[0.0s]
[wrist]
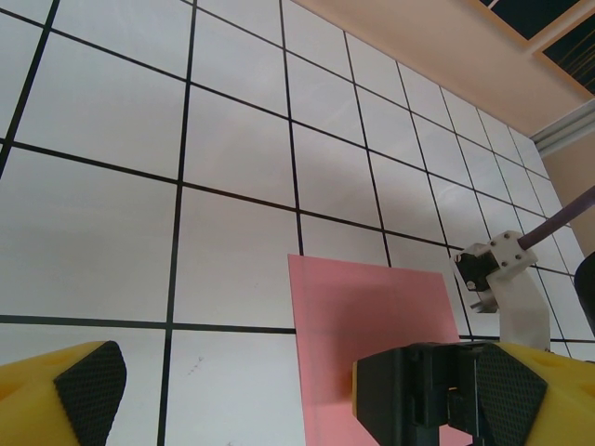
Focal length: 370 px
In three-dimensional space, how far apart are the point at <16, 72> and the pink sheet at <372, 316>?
306 mm
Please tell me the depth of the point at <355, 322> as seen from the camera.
294 mm
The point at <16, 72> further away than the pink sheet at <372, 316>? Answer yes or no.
no
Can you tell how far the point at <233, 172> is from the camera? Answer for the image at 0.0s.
291 mm
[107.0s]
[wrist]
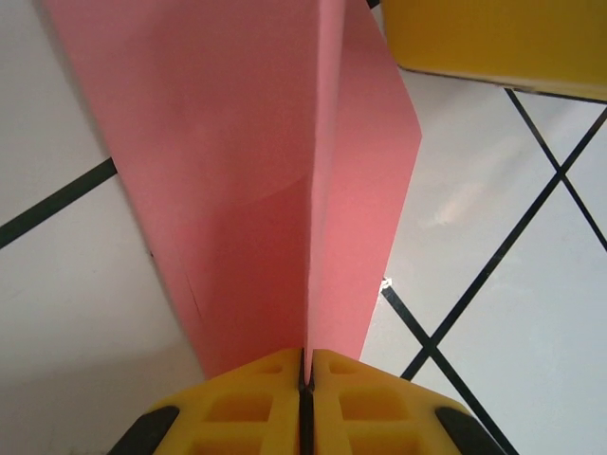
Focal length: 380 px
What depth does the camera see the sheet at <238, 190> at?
103 mm
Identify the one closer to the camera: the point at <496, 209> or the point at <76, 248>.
the point at <76, 248>
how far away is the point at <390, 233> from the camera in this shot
121 mm
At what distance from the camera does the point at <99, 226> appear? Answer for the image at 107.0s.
89 mm
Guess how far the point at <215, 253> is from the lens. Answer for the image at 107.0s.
99 mm
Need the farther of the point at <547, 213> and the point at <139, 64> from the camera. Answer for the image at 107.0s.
the point at <547, 213>
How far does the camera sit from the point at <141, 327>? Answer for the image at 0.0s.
208 mm
